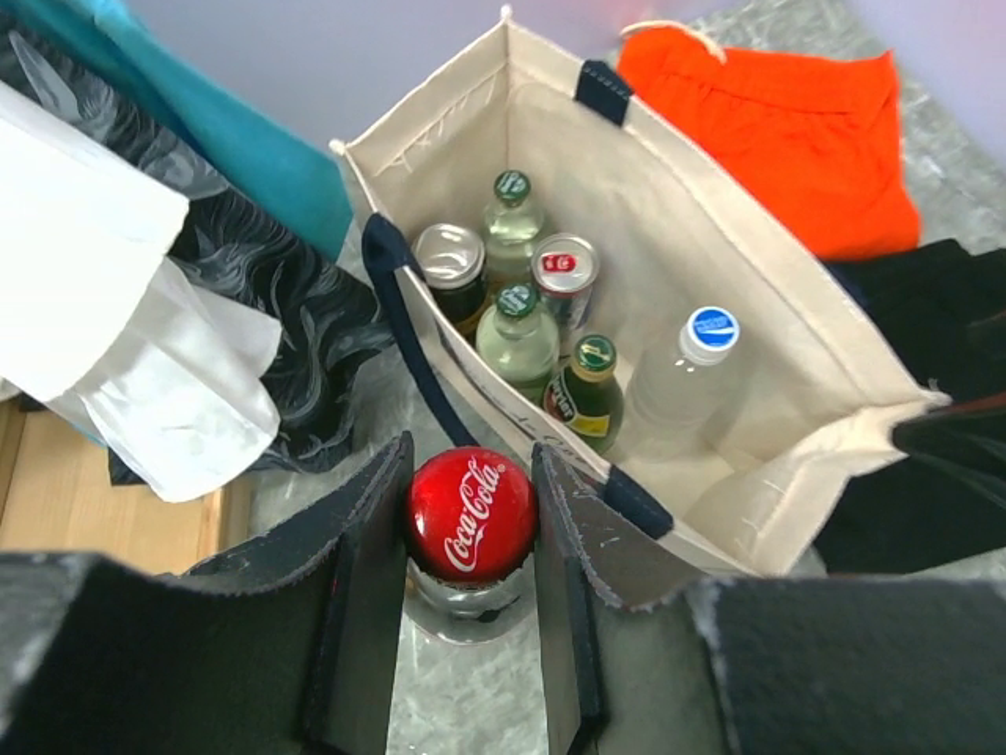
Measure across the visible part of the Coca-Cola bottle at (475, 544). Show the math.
Real size ≈ 1.7 cm
Edges: (408, 543), (531, 546)
Size in the image = sqrt((531 - 408)^2 + (546 - 543)^2) = 123 px
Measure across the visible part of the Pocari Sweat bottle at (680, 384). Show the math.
Real size ≈ 6.0 cm
Edges: (642, 358), (716, 409)
Size in the image = sqrt((716 - 642)^2 + (409 - 358)^2) = 90 px
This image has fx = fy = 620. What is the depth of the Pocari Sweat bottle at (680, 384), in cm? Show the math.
Distance = focal length * real size / size in the image = 620 * 6.0 / 90 = 41.3 cm
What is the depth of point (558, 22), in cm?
65.7
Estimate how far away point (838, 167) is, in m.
0.62
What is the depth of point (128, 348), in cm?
25.4
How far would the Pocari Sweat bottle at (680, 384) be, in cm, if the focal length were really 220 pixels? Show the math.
Distance = focal length * real size / size in the image = 220 * 6.0 / 90 = 14.7 cm
